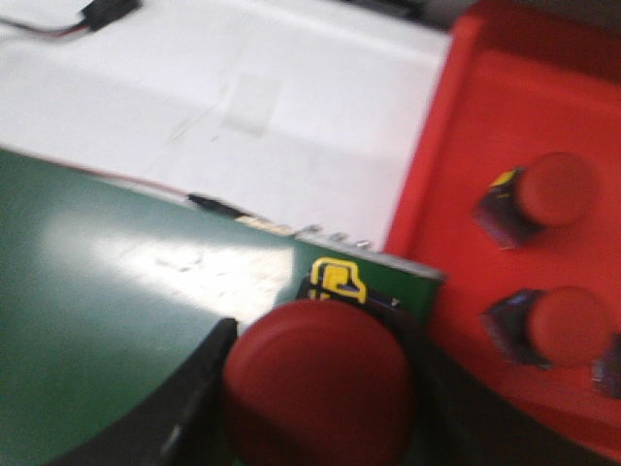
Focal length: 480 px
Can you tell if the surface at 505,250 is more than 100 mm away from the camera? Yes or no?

Yes

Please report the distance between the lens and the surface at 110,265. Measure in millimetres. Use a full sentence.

Relative to the camera, the surface at 110,265 sits at a depth of 236 mm.

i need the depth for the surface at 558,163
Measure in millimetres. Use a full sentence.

The estimated depth of the surface at 558,163 from the camera is 236 mm.

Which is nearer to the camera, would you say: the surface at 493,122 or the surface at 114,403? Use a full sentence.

Between the surface at 493,122 and the surface at 114,403, the lens is nearest to the surface at 114,403.

